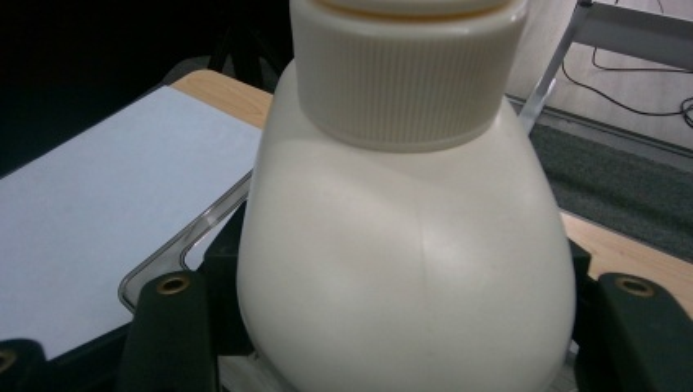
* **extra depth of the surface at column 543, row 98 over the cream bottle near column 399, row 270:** 137 cm.
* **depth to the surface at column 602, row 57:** 168 cm.
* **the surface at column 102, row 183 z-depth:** 34 cm.
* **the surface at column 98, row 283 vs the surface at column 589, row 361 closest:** The surface at column 589, row 361.
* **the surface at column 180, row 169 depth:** 35 cm.
